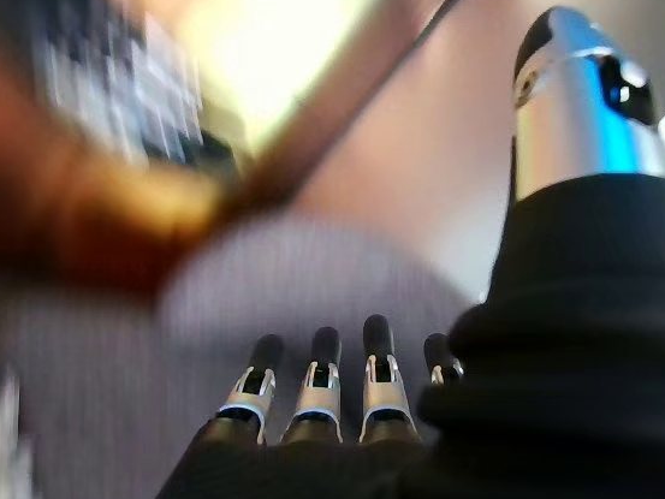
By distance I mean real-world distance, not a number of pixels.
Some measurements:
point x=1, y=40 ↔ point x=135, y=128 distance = 5.1 cm.
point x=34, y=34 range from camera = 14.4 cm.
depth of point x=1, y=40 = 14.1 cm.
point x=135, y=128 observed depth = 17.1 cm.
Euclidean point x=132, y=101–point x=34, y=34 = 3.8 cm.
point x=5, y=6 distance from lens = 13.8 cm.
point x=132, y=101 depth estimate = 16.7 cm.
